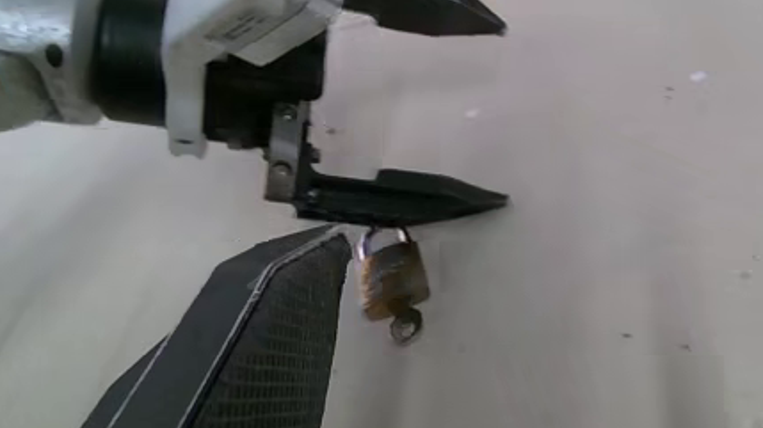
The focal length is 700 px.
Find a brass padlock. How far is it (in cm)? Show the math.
Position in the image: (395, 277)
Edges: (359, 290), (428, 281)
Apparent size = sqrt((428 - 359)**2 + (290 - 281)**2) = 70 px
Real size ~ 2.4 cm
Distance = focal length * real size / apparent size = 700 * 2.4 / 70 = 24.0 cm
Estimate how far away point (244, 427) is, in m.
0.067
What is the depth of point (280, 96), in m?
0.214
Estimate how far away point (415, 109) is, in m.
0.294
